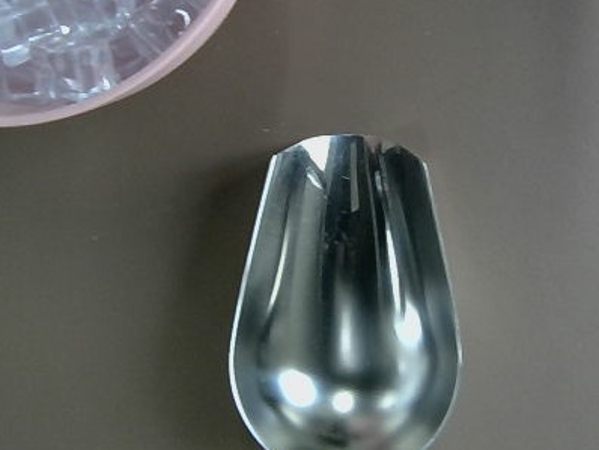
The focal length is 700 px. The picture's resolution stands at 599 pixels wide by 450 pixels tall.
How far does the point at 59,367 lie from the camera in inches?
13.85

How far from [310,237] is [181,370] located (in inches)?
3.75

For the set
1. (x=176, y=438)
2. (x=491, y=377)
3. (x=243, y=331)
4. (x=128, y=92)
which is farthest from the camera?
(x=176, y=438)

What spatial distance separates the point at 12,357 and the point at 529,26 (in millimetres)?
294

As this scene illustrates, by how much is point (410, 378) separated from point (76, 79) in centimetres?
18.4

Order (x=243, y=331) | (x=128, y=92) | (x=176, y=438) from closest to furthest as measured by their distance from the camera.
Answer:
(x=128, y=92) < (x=243, y=331) < (x=176, y=438)

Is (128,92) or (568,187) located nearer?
(128,92)

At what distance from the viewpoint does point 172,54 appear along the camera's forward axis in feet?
0.77

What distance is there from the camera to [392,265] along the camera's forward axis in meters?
0.30

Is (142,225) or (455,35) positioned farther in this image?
(142,225)

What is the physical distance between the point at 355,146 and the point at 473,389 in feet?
0.41

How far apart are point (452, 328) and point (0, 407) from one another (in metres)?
0.23

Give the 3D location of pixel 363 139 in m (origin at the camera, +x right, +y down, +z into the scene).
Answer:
(0.029, -0.040, 0.318)

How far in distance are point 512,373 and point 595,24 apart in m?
0.17

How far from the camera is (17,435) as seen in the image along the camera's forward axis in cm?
35.8

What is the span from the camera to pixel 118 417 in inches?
13.78

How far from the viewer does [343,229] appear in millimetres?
311

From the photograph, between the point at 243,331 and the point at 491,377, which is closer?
the point at 243,331

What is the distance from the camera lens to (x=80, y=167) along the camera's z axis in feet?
1.12

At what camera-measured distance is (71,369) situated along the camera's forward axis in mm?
351

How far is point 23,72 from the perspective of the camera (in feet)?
0.92

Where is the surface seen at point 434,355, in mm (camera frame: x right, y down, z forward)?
(57, 55, 297)

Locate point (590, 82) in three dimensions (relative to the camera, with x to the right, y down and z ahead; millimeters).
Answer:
(133, -65, 308)
